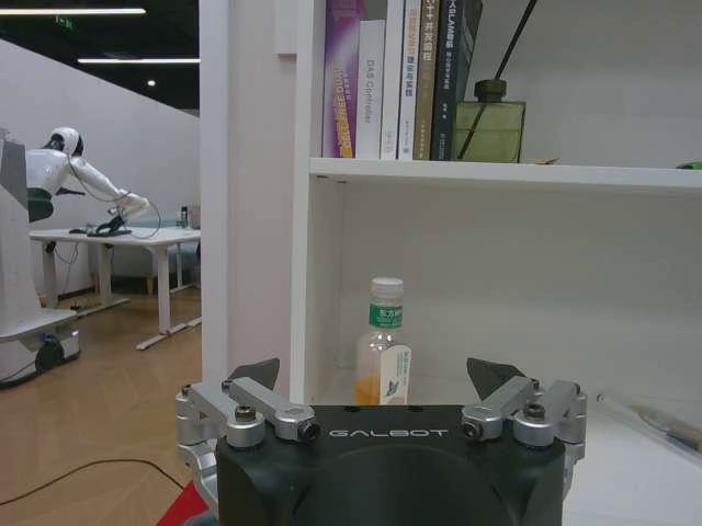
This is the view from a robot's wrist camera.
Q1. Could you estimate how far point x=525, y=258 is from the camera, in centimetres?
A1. 70.1 cm.

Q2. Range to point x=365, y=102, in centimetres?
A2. 52.7 cm.

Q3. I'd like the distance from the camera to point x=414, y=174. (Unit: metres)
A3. 0.476 m.

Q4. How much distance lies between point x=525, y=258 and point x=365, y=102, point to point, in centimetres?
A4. 36.9 cm.

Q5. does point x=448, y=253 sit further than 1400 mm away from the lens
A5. No.

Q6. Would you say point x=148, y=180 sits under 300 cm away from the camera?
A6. No.

